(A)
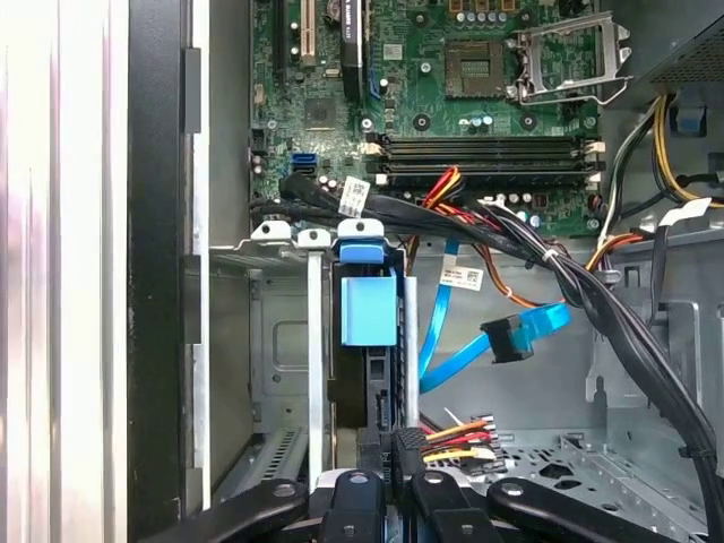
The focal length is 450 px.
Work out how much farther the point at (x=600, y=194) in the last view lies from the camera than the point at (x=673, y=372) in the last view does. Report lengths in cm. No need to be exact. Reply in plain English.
Along the optical axis, the point at (x=600, y=194) in the last view is offset behind the point at (x=673, y=372) in the last view by 11 cm.
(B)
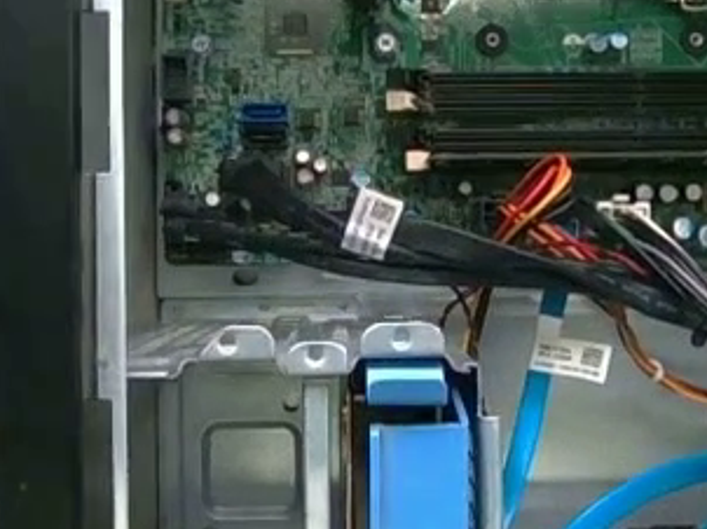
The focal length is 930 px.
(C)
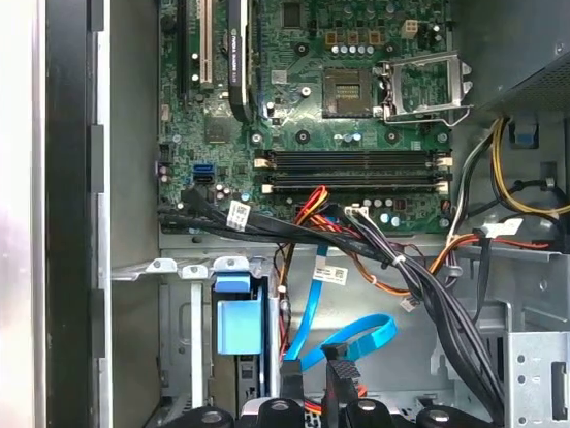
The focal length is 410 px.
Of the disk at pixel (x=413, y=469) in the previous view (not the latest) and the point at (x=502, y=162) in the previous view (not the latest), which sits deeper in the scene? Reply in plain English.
In terms of distance to the camera, between the disk at pixel (x=413, y=469) in the previous view (not the latest) and the point at (x=502, y=162) in the previous view (not the latest) the larger belongs to the point at (x=502, y=162) in the previous view (not the latest).
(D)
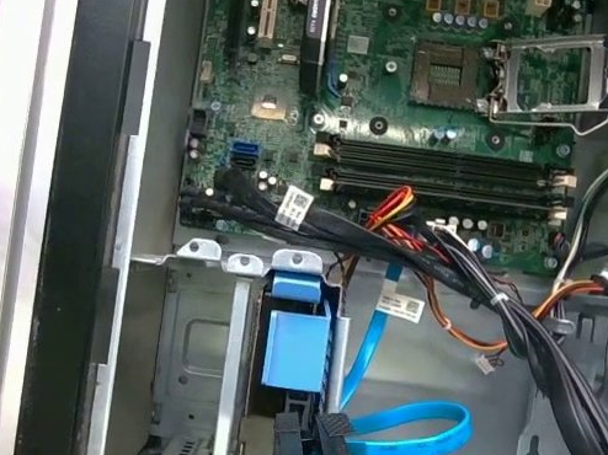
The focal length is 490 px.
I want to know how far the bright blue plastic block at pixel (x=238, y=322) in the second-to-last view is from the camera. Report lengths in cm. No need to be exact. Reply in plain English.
From the lens, the bright blue plastic block at pixel (x=238, y=322) in the second-to-last view is about 20 cm away.
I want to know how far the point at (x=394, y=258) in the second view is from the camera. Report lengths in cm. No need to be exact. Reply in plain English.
The point at (x=394, y=258) in the second view is at a depth of 27 cm.
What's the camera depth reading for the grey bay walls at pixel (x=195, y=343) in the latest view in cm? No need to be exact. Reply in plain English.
The depth of the grey bay walls at pixel (x=195, y=343) in the latest view is 32 cm.
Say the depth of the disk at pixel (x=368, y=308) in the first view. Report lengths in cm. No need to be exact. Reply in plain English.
The disk at pixel (x=368, y=308) in the first view sits 17 cm from the camera.
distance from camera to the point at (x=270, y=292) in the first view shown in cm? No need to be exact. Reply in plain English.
Looking through the camera, the point at (x=270, y=292) in the first view shown is about 32 cm away.
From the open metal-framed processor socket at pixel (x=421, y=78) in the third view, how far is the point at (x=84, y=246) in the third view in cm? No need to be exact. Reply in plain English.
The distance separating the open metal-framed processor socket at pixel (x=421, y=78) in the third view and the point at (x=84, y=246) in the third view is roughly 29 cm.
